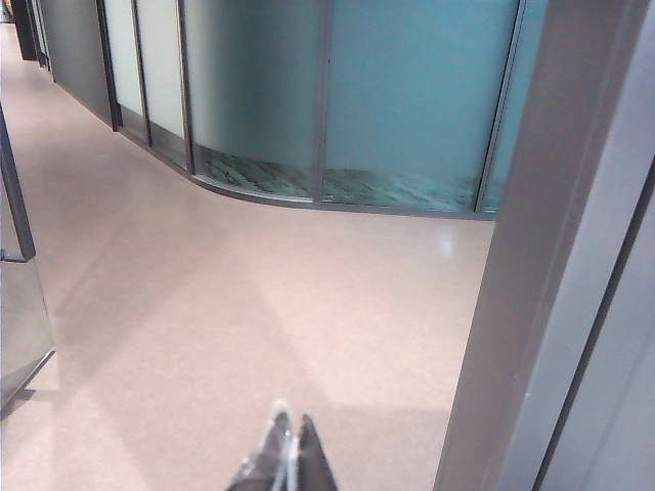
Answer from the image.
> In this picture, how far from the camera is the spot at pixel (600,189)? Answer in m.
Looks like 0.208 metres.
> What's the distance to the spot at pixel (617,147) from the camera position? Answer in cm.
20.0 centimetres.
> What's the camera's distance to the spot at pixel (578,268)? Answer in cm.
22.6 centimetres, roughly.
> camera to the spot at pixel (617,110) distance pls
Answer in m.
Its depth is about 0.193 metres.
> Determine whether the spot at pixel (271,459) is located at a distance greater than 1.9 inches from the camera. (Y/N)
Y.
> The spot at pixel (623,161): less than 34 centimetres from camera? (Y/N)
Y.
